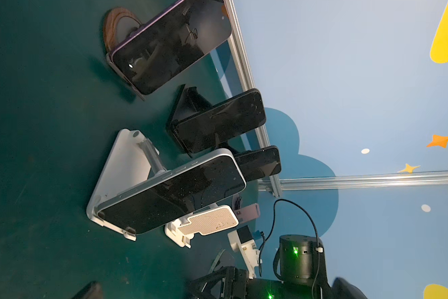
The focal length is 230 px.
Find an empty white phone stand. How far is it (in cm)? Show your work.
Pixel: (202, 221)
Opposite edges: (170, 238), (232, 211)
Size in pixels = sqrt((232 - 170)^2 + (238 - 211)^2) = 68 px
True size ≈ 10.8 cm
Depth = focal length * true size / size in pixels = 230 * 10.8 / 68 = 36.5 cm
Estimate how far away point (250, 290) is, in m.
0.351
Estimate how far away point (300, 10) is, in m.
0.474
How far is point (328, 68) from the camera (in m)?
0.559
